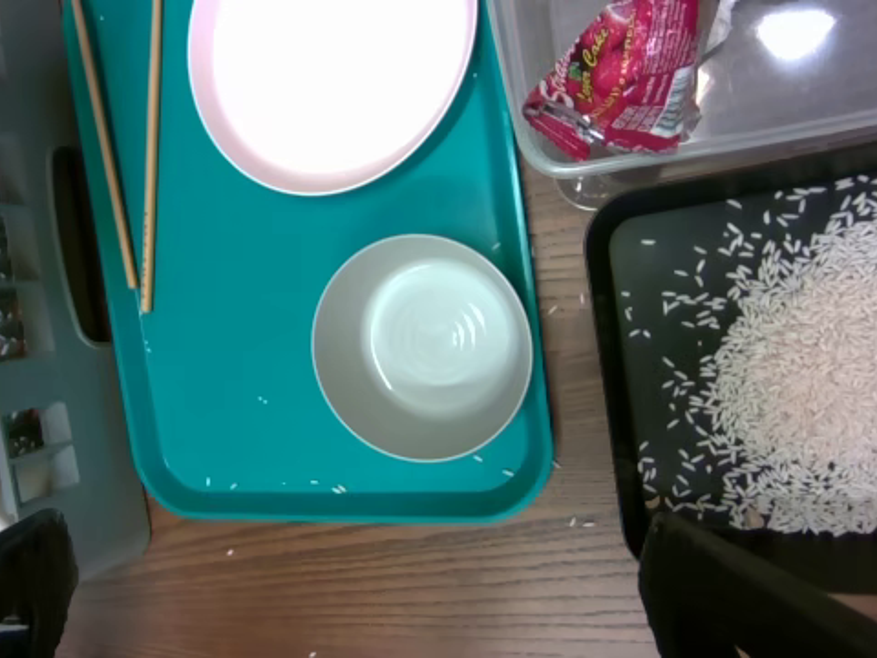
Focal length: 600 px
Prompt: My hand camera: how far up or down to the chopstick at (90, 70) from my aim (mm)?
Response: 63 millimetres up

Prompt: Along the direction of approach, how far does the teal tray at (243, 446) lie ahead of the tips (mm)?
Response: 272 millimetres

Prompt: To grab the teal tray, do I steer left or right?
Response: Left

Prompt: How far should the hand move laterally to line up with the chopstick at (90, 70) (mm)?
Response: 192 millimetres to the left

Prompt: How far forward of the tool tip is the chopstick at (90, 70), along the tool axis (mm)?
Response: 385 millimetres

